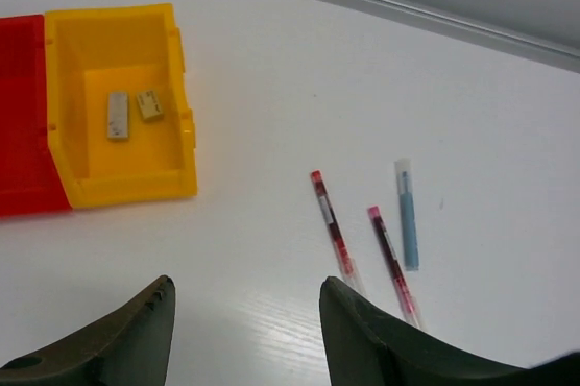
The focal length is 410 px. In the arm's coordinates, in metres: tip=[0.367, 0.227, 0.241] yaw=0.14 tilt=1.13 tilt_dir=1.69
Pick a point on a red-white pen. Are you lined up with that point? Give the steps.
Red-white pen: pixel (347, 268)
Spot straight below the gripper: (240, 321)
Gap right in the picture ~ 0.107 m
Gap up in the picture ~ 0.050 m
Picture right, in the arm's axes = (cos(yaw), sin(yaw)) = (cos(0.14), sin(0.14)) = (0.990, 0.140)
Picture up, in the arm's axes = (-sin(yaw), cos(yaw)) = (-0.140, 0.990)
Move = gap right * picture right + gap up * picture up = 0.107 * (0.990, 0.140) + 0.050 * (-0.140, 0.990) = (0.099, 0.064) m
New position = tip + move = (0.367, 0.227) + (0.099, 0.064) = (0.466, 0.291) m
Distance to move = sqrt(0.099**2 + 0.064**2) = 0.118 m
Lined up (within 0.02 m)? 0.118 >= 0.02, so no
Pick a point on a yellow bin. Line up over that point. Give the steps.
Yellow bin: pixel (102, 51)
Spot straight below the gripper: (240, 321)
Gap right in the picture ~ -0.142 m
Gap up in the picture ~ 0.271 m
Picture right, in the arm's axes = (cos(yaw), sin(yaw)) = (cos(0.14), sin(0.14)) = (0.990, 0.140)
Picture up, in the arm's axes = (-sin(yaw), cos(yaw)) = (-0.140, 0.990)
Move = gap right * picture right + gap up * picture up = -0.142 * (0.990, 0.140) + 0.271 * (-0.140, 0.990) = (-0.179, 0.248) m
New position = tip + move = (0.367, 0.227) + (-0.179, 0.248) = (0.188, 0.475) m
Distance to move = sqrt((-0.179)**2 + 0.248**2) = 0.306 m
Already lined up (within 0.02 m)? 0.306 >= 0.02, so no
